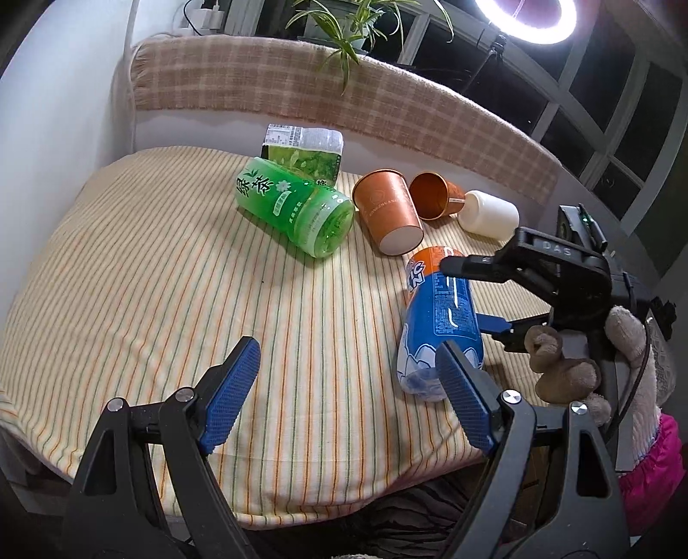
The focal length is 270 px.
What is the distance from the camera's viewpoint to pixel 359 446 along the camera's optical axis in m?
0.15

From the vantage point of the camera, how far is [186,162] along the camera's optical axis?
12.42 inches

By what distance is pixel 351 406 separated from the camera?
0.17 m

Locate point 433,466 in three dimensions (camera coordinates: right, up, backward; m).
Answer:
(0.068, -0.149, -0.153)

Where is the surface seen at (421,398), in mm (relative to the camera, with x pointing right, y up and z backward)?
(61, -101, -189)

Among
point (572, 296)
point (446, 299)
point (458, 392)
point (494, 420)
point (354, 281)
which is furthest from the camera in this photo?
point (354, 281)

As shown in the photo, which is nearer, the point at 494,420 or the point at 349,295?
the point at 494,420

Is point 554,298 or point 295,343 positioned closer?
point 554,298

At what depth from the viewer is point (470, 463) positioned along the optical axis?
6.85 inches

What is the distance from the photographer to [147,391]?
129 millimetres

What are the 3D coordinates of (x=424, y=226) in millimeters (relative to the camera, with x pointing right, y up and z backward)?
(116, 67, -373)

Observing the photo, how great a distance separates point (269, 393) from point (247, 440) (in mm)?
38

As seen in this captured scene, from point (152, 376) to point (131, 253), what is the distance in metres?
0.13

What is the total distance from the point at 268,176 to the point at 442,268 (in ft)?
0.59

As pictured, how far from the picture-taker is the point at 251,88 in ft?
1.07

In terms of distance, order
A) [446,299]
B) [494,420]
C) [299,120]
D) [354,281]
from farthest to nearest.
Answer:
[299,120] > [354,281] > [446,299] > [494,420]

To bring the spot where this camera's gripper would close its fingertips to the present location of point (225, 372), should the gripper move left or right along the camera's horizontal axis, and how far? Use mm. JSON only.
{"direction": "left", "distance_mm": 43}

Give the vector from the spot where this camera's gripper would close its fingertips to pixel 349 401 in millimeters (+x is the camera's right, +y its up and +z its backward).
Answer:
(4, -58, -44)

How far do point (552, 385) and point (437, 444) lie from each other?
9.7cm

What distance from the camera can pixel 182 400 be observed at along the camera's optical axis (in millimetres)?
65

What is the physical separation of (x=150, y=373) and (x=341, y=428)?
0.14 m

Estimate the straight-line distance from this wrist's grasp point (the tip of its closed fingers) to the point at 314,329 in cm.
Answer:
8.1

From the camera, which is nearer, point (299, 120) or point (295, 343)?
point (295, 343)

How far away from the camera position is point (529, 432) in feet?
0.17

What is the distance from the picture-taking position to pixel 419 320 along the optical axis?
0.18 metres

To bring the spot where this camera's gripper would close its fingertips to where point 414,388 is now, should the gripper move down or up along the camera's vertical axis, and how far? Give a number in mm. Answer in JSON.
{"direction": "down", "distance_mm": 48}

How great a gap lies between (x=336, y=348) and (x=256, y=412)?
3.13 inches
